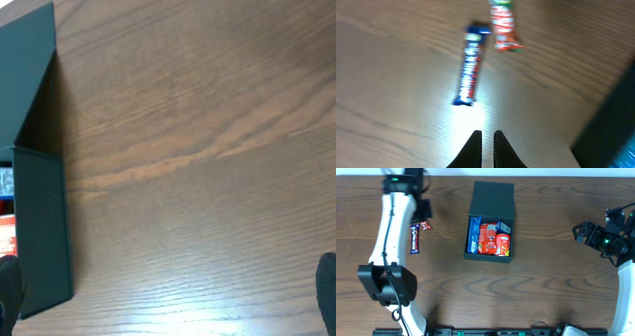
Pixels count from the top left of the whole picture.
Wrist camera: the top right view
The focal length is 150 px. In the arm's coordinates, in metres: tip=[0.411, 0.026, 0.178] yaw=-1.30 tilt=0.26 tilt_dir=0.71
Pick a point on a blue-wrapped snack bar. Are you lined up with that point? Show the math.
Blue-wrapped snack bar: at (471, 65)
Spot straight below the gripper: (498, 80)
Offset right in the picture ~ -0.045 m
Offset up in the picture ~ 0.028 m
Picture right, in the arm's axes = (cos(yaw), sin(yaw)) = (cos(-1.30), sin(-1.30)) = (0.267, -0.964)
Picture up, in the arm's axes = (-sin(yaw), cos(yaw)) = (0.964, 0.267)
Move = offset right * picture right + offset up * picture up = -0.045 * (0.267, -0.964) + 0.028 * (0.964, 0.267) = (0.015, 0.051) m
Goal = tip + move = (0.411, 0.026) + (0.015, 0.051) = (0.426, 0.077) m
Distance to move = sqrt(0.015**2 + 0.051**2) = 0.053 m
Lined up (within 0.02 m)? 0.053 >= 0.02, so no
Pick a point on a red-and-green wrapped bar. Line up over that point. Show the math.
Red-and-green wrapped bar: at (503, 25)
Spot straight below the gripper: (498, 80)
Offset right in the picture ~ 0.005 m
Offset up in the picture ~ 0.094 m
Picture right, in the arm's axes = (cos(yaw), sin(yaw)) = (cos(-1.30), sin(-1.30)) = (0.267, -0.964)
Picture up, in the arm's axes = (-sin(yaw), cos(yaw)) = (0.964, 0.267)
Move = offset right * picture right + offset up * picture up = 0.005 * (0.267, -0.964) + 0.094 * (0.964, 0.267) = (0.092, 0.020) m
Goal = tip + move = (0.411, 0.026) + (0.092, 0.020) = (0.503, 0.046) m
Distance to move = sqrt(0.092**2 + 0.020**2) = 0.094 m
Already lined up (within 0.02 m)? 0.094 >= 0.02, so no
